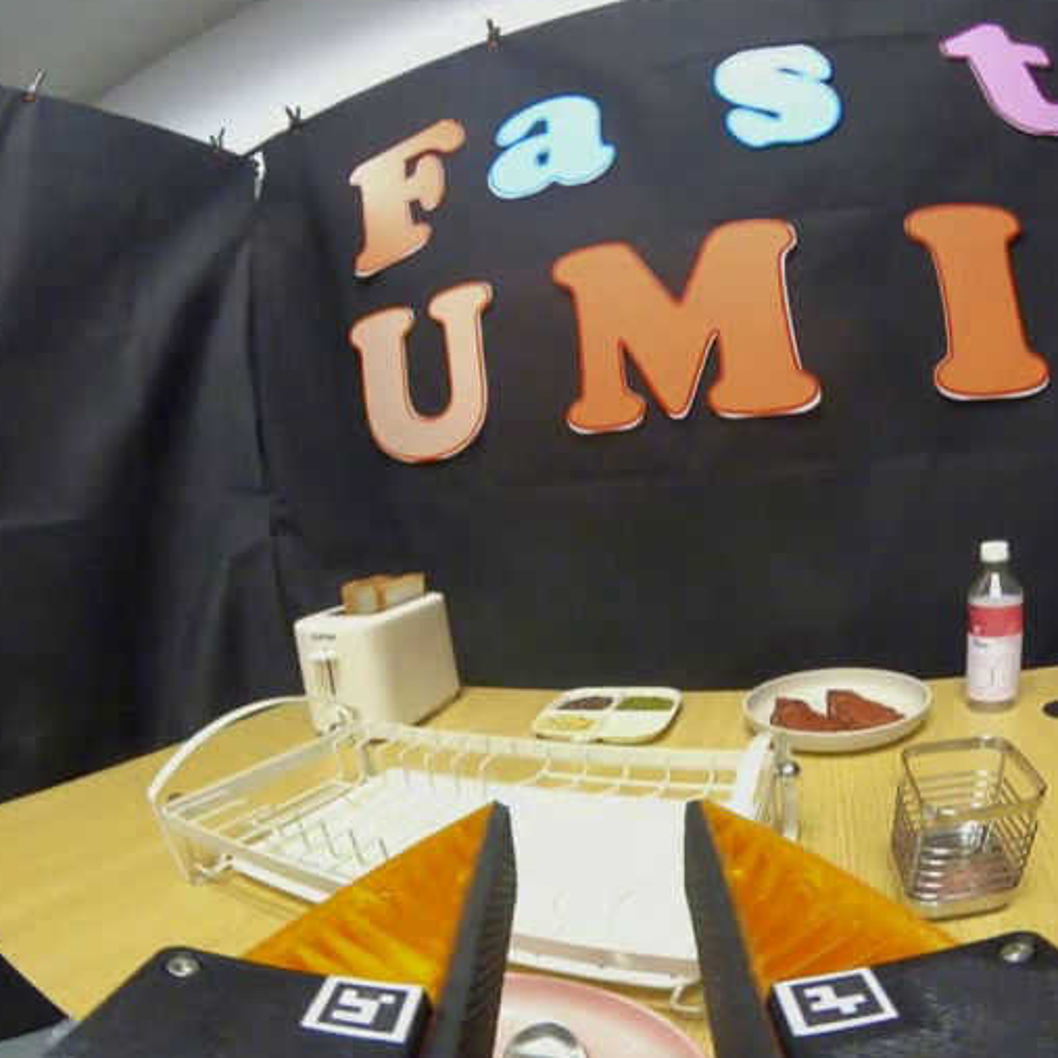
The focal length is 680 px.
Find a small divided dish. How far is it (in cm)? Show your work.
Location: (608, 712)
Edges: (537, 715), (675, 715)
Apparent span = 675 - 537 = 138 px
Real span ≈ 15.1 cm
Distance from the camera = focal length × real span / apparent span = 680 × 15.1 / 138 = 74.4 cm
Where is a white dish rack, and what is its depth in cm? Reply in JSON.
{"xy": [320, 806], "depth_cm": 50.6}
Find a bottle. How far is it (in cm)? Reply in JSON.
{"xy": [994, 624], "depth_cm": 56.2}
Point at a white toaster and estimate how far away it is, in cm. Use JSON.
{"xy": [376, 654], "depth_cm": 69.6}
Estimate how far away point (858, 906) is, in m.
0.090
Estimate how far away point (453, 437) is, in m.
1.020
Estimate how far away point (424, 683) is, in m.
0.775
